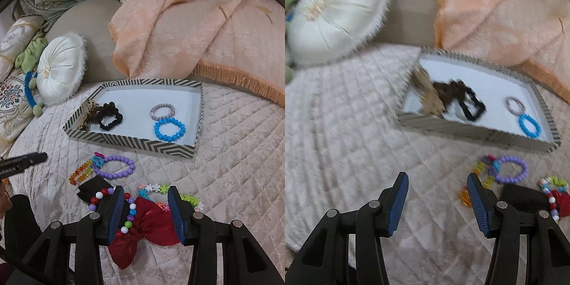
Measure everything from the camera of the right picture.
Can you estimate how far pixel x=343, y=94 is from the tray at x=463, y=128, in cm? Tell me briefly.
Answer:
Measured point to point, the tray at x=463, y=128 and pixel x=343, y=94 are 24.1 centimetres apart.
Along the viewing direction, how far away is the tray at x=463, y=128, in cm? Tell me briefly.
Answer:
The tray at x=463, y=128 sits 21.3 centimetres from the camera.
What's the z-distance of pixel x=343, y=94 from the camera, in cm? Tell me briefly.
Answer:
Relative to the camera, pixel x=343, y=94 sits at a depth of 25.7 centimetres.
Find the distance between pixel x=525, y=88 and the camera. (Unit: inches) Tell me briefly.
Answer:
Looking through the camera, pixel x=525, y=88 is about 13.7 inches away.
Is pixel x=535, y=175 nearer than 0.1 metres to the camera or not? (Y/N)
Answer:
N
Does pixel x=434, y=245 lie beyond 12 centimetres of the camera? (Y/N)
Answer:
Y
